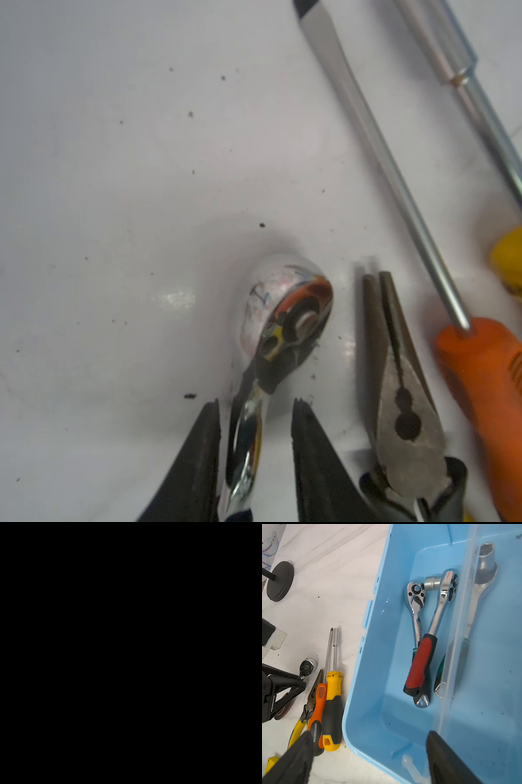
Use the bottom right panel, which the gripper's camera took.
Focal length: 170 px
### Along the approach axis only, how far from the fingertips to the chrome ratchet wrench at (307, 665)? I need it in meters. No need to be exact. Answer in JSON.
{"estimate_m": 0.21}

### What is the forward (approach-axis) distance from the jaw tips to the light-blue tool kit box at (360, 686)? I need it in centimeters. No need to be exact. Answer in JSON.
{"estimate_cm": 9}

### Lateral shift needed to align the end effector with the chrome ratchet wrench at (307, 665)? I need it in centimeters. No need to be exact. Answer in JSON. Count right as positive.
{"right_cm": -11}

